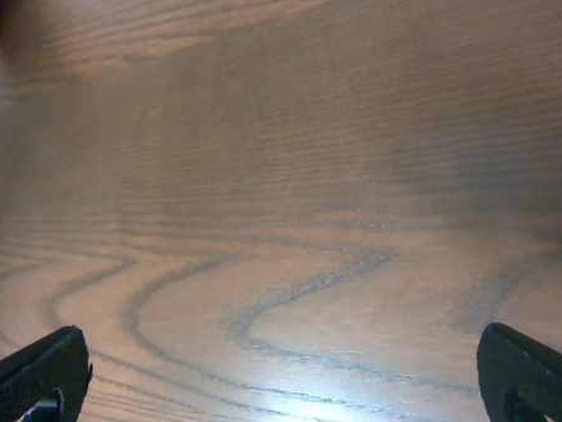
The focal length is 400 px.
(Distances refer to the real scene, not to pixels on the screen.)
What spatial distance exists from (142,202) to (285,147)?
0.128 metres

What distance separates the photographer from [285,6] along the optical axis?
0.958 feet

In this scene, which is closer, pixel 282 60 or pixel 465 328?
pixel 465 328

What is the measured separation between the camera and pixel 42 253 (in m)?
0.360

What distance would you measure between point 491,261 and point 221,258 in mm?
163

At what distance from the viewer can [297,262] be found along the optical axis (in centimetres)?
24.8

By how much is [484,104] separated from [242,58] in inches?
6.75

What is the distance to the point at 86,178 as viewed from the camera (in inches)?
13.91

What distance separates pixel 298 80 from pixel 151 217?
0.150 metres

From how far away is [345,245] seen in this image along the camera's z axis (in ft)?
0.776

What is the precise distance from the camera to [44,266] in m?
0.355

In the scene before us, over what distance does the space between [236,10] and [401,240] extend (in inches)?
8.69

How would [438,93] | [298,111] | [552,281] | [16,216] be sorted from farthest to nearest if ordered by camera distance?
[16,216], [298,111], [438,93], [552,281]

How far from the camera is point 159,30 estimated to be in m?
0.350

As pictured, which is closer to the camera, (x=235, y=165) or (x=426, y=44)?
(x=426, y=44)

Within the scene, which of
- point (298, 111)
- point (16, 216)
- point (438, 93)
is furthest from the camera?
point (16, 216)

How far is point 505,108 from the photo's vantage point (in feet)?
0.696

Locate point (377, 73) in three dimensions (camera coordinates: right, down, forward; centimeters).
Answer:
(6.0, -8.5, 24.9)

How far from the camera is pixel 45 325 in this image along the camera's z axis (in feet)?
1.111

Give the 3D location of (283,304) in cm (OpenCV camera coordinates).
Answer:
(0.2, 5.7, 24.7)

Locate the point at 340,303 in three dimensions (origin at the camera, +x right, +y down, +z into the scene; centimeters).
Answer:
(3.4, 5.3, 23.1)

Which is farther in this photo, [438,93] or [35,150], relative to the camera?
[35,150]

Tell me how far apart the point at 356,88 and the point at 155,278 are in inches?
7.61
